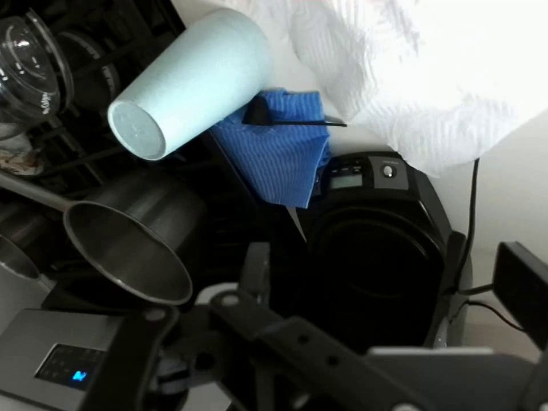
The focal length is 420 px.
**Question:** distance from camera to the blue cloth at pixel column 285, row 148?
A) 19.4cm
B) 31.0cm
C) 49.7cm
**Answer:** C

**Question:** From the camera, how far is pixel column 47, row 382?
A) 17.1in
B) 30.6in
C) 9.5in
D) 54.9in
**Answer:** B

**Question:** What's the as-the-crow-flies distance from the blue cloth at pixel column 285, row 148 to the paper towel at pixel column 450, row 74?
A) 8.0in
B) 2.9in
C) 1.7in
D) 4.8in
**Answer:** A

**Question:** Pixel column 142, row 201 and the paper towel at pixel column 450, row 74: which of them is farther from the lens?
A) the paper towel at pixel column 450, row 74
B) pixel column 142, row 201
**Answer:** B

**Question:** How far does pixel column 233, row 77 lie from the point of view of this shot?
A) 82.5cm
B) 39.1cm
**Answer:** B

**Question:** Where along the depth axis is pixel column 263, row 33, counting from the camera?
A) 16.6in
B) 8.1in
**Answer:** A

